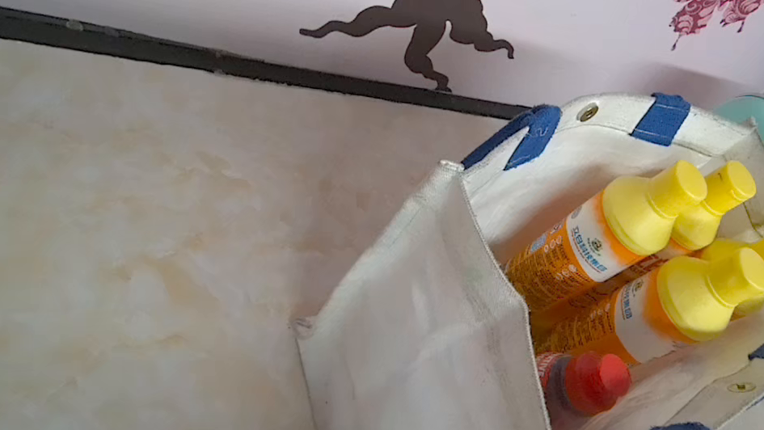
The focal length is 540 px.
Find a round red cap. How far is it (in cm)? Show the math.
Pixel: (597, 384)
Opposite edges: (564, 383), (631, 383)
Apparent span = 631 - 564 = 67 px
Actual span ≈ 3.4 cm
Depth = focal length · actual span / apparent span = 540 · 3.4 / 67 = 27.4 cm
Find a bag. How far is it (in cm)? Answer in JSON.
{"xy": [414, 347], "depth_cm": 29.4}
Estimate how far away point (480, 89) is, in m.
0.69
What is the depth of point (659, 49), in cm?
72.4
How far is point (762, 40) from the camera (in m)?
0.76
